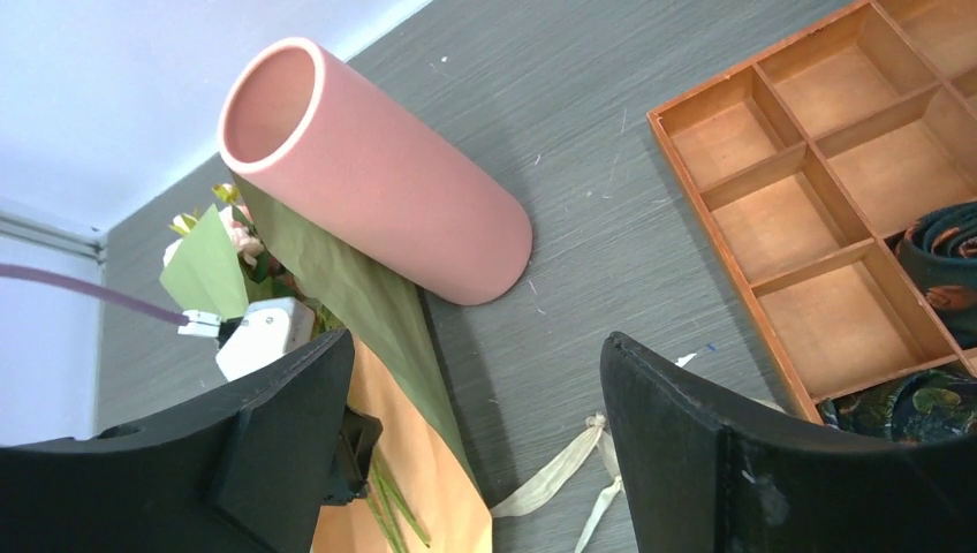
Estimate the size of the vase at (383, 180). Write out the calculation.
Real size ≈ 27.2 cm
Opposite edges: (235, 81), (521, 272)
Apparent size = √((521 - 235)² + (272 - 81)²) = 344 px
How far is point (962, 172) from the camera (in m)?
0.35
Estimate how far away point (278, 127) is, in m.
0.33
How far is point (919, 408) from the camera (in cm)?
27.7
